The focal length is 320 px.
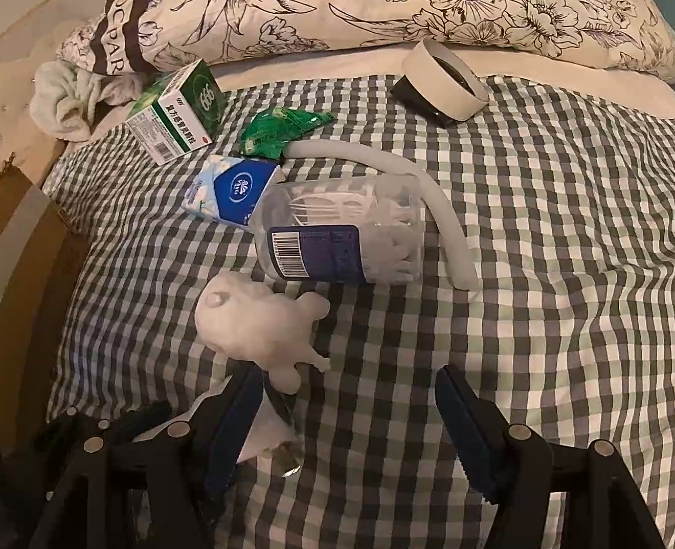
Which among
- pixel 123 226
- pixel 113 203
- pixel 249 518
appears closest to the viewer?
pixel 249 518

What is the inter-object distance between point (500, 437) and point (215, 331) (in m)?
0.135

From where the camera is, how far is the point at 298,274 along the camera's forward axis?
6.65 inches

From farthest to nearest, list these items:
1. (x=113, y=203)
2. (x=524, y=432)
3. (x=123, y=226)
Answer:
(x=113, y=203)
(x=123, y=226)
(x=524, y=432)

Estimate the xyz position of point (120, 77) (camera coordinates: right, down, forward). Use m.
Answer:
(-0.421, -0.383, 0.410)

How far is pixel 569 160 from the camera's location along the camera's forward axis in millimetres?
191

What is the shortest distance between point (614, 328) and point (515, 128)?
0.183 meters

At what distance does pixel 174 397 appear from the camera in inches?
6.86

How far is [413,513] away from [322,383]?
0.087 meters

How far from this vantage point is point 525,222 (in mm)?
185

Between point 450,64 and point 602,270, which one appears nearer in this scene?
point 602,270

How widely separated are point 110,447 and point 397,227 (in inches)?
5.67

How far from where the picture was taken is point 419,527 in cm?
11.9

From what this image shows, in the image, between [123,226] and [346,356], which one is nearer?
[346,356]

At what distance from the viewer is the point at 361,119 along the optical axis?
0.268m

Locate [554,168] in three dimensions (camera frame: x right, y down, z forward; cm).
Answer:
(16.8, -8.5, 19.4)

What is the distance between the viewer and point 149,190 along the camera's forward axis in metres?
0.280

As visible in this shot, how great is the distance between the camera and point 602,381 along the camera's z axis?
0.395 feet

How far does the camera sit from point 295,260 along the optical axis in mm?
162

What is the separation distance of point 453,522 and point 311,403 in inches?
4.00

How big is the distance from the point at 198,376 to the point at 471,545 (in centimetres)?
18.7

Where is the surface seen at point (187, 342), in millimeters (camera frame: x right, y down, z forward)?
(-99, 44, 189)

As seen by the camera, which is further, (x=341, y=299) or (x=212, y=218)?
(x=212, y=218)
